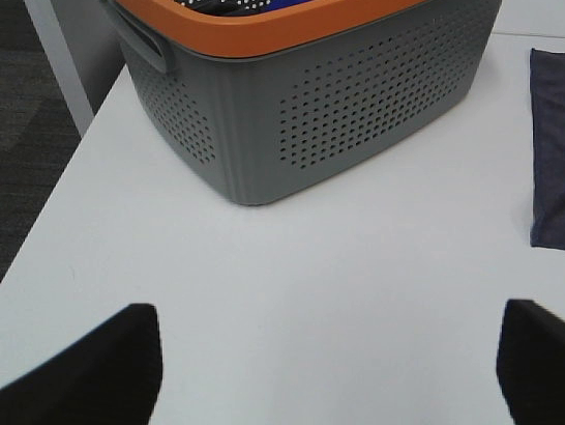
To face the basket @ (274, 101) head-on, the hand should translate 1.4 in left and 0.3 in up.
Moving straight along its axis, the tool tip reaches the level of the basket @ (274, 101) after 11.0 in.
